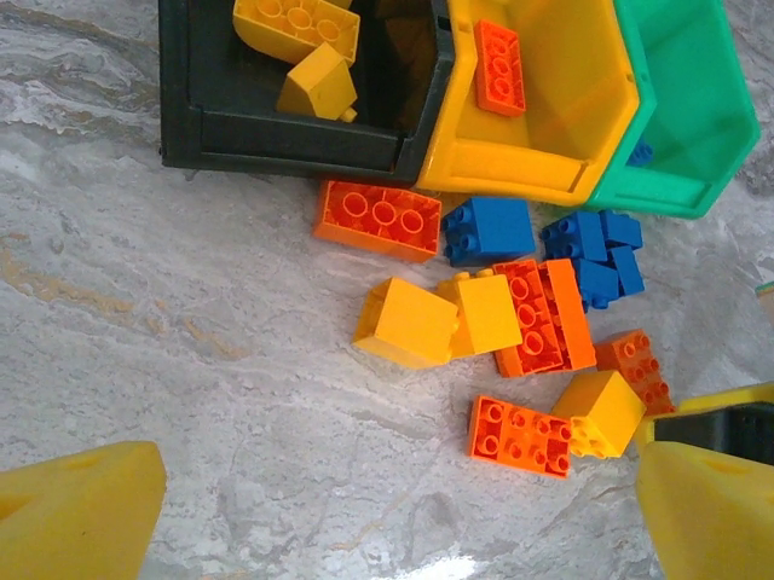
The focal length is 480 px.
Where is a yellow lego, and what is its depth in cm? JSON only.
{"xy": [602, 410], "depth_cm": 26.4}
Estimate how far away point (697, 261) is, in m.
0.39
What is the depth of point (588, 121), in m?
0.28
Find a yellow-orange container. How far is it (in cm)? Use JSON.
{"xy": [593, 85], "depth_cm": 28.1}
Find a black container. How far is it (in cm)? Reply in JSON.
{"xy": [221, 123], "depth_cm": 19.6}
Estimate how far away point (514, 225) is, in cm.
26.7
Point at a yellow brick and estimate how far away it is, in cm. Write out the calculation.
Location: (487, 329)
Opposite edges: (470, 275), (488, 352)
Apparent span = √((488 - 470)² + (352 - 275)²) = 79 px
Real span ≈ 4.1 cm
Distance = focal length · real span / apparent span = 480 · 4.1 / 79 = 24.9 cm
